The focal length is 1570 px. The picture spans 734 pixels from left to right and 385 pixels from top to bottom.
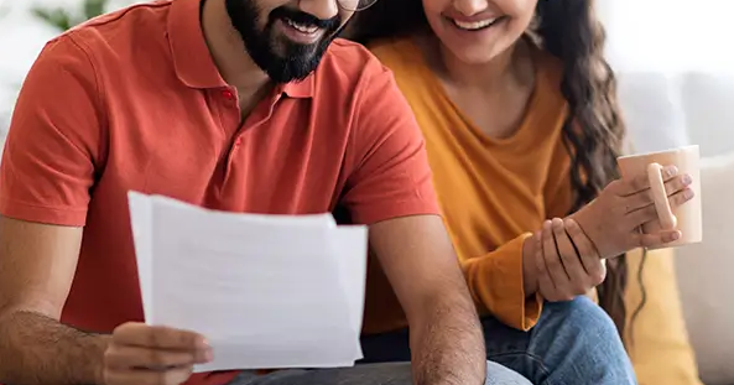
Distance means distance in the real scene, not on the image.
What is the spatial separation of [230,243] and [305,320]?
3.9 inches

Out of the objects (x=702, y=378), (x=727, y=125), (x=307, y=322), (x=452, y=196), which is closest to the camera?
(x=307, y=322)

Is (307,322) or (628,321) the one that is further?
(628,321)

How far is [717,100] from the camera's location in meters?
3.86

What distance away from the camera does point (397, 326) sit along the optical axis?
203cm

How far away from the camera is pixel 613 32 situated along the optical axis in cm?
410

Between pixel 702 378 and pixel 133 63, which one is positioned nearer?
pixel 133 63

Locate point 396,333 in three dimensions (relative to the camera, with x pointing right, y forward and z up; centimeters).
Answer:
(4, 202, -18)

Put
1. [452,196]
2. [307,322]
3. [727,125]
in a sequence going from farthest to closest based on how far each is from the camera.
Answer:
[727,125], [452,196], [307,322]

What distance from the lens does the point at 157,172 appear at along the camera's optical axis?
173 centimetres

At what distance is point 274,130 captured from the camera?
6.01ft

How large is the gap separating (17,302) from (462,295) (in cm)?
50

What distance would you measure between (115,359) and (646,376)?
3.88ft

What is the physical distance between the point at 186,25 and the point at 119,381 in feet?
1.72

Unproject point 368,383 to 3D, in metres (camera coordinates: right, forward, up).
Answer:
(0.00, 1.80, -0.22)

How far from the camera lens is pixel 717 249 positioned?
8.48 feet

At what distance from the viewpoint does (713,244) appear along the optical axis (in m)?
2.59

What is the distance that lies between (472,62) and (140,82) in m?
0.58

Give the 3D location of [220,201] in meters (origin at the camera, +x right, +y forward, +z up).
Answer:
(-0.16, 1.78, -0.01)

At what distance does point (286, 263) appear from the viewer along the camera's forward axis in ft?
4.16

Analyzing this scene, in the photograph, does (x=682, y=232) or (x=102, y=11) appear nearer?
(x=682, y=232)

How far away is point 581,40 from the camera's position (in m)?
2.27

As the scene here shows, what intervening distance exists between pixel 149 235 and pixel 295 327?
15 cm
